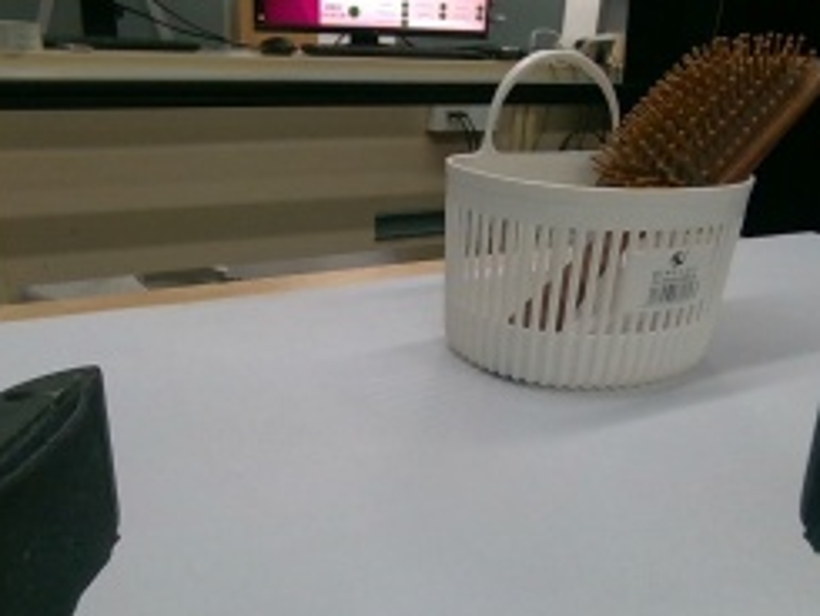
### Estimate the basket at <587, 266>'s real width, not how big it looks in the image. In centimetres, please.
9.7 cm

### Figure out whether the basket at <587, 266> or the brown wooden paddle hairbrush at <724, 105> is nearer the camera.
the basket

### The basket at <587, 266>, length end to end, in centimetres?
14.0 cm

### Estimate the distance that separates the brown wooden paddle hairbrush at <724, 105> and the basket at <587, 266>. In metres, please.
0.137 m

